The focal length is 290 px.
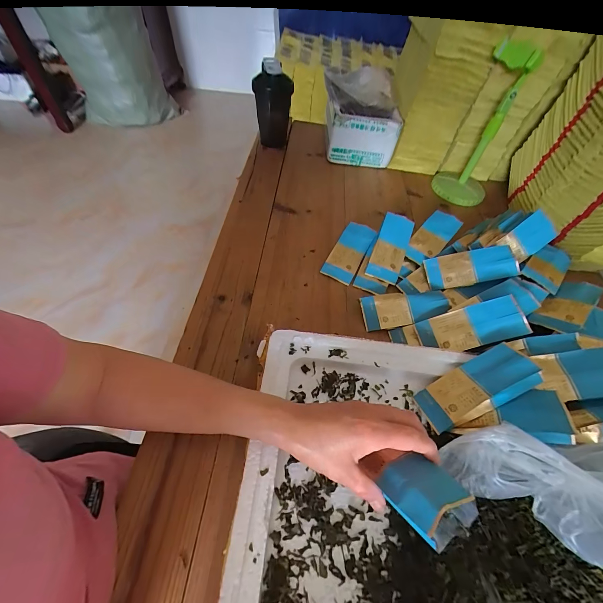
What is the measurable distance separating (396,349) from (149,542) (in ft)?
1.08

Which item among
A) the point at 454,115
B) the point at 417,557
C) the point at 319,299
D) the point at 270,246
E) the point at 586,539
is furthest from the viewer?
the point at 454,115

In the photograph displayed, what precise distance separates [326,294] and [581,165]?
50.4 centimetres

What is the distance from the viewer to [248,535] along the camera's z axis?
0.829 ft

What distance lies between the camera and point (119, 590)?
25.8cm

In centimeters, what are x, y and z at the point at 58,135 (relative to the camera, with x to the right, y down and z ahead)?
(-137.7, -94.2, 166.1)

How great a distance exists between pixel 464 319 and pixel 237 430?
32.1 cm

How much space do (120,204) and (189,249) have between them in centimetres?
55.2

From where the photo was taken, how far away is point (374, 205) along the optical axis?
0.68 m

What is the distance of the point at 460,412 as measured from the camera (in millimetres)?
320

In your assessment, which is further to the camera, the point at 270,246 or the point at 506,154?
the point at 506,154

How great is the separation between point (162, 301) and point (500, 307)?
1.13 m

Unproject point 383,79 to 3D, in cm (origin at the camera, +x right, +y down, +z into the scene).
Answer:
(19.1, -51.7, 68.3)

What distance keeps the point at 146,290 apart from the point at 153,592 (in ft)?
3.63

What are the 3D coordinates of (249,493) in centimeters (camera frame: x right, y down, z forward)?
(-4.7, 17.6, 26.9)

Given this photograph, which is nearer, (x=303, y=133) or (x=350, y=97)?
(x=350, y=97)

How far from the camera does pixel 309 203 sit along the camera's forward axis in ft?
2.04

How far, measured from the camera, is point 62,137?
164.5 centimetres

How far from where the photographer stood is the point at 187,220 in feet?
5.09

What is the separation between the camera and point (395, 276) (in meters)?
0.50

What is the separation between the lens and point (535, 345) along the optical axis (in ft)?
1.23

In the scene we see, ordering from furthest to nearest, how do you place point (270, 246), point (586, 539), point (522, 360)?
point (270, 246)
point (522, 360)
point (586, 539)

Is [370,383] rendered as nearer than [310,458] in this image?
No
